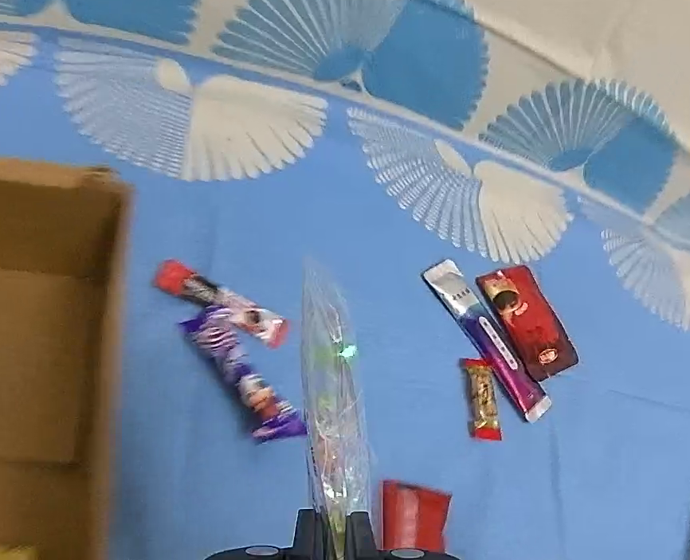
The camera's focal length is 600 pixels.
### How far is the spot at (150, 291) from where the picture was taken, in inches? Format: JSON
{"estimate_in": 16.0}

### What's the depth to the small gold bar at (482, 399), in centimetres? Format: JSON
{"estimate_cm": 46.1}

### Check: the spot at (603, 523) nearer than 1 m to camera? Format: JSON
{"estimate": true}

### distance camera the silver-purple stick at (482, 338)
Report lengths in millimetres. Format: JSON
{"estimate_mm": 491}

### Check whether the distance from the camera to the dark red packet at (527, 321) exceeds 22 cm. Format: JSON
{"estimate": true}

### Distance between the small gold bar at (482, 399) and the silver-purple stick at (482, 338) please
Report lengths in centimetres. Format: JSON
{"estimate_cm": 5.6}

